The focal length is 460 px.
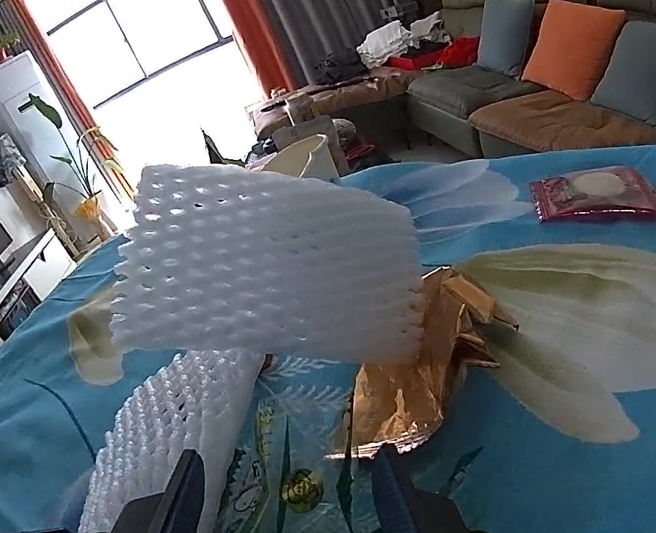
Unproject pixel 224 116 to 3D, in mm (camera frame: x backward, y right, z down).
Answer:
(-3866, -882, -1361)

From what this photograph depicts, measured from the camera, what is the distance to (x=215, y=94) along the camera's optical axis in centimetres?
376.3

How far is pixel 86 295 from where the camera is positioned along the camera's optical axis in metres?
0.374

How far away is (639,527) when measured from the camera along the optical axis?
9.3 centimetres

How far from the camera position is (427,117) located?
1.992 metres

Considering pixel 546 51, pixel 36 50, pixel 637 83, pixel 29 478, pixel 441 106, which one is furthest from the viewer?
pixel 36 50

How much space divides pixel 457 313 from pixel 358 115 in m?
2.164

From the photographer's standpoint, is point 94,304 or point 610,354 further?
point 94,304

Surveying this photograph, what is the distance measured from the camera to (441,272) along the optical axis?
17.9 cm

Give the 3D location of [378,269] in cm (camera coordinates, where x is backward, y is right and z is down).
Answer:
(-16.0, 1.8, 0.1)

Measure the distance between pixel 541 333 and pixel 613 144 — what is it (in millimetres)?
1077

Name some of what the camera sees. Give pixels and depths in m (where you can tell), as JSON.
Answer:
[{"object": "sofa", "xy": [554, 120], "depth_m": 1.182}, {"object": "clear green-printed wrapper", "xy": [303, 502]}, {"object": "netting", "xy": [266, 272], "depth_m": 0.146}]

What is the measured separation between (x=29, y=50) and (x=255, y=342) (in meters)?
3.730

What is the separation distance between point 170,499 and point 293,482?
0.075 meters

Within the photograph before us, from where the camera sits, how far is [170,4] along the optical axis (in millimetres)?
3258

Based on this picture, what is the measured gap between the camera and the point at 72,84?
2.894 metres

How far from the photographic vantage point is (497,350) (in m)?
0.171
